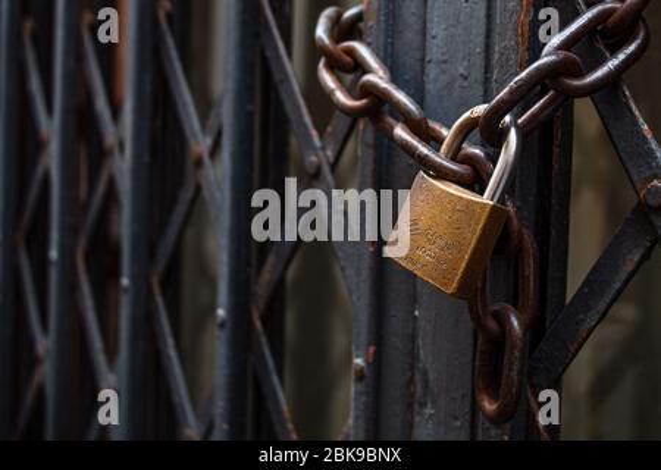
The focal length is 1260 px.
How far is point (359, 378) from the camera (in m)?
0.68
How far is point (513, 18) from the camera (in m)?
0.60
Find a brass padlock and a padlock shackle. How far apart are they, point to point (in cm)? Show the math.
Brass padlock: pixel (454, 218), depth ≈ 51.8 cm
Padlock shackle: pixel (506, 150), depth ≈ 52.6 cm
Offset in the image plane ≈ 3.6 cm
Depth offset = 52.6 - 51.8 = 0.8 cm
Distance = √(offset in the image plane² + depth offset²) = √(3.6² + 0.8²) = 3.7 cm
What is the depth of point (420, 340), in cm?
65.3
